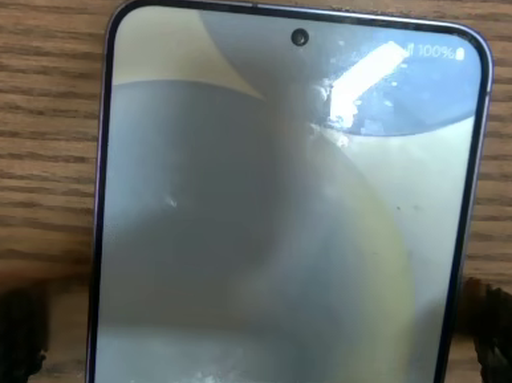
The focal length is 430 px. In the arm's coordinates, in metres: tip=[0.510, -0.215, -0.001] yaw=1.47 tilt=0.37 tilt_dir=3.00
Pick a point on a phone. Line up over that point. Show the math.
Phone: at (259, 349)
Spot straight below the gripper: (242, 316)
Offset right in the image ≈ 0.004 m
Offset up in the image ≈ -0.006 m
Image right, in the arm's axes = (cos(yaw), sin(yaw)) = (cos(1.47), sin(1.47)) = (0.101, 0.995)
Image up, in the arm's axes = (-sin(yaw), cos(yaw)) = (-0.995, 0.101)
Move = offset right × image right + offset up × image up = 0.004 × (0.101, 0.995) + (-0.006) × (-0.995, 0.101) = (0.006, 0.003) m
New position = tip + move = (0.510, -0.215) + (0.006, 0.003) = (0.516, -0.212) m
Distance to move = √(0.006² + 0.003²) = 0.007 m
Lined up before the move (within 0.02 m)? 0.007 < 0.02, so yes
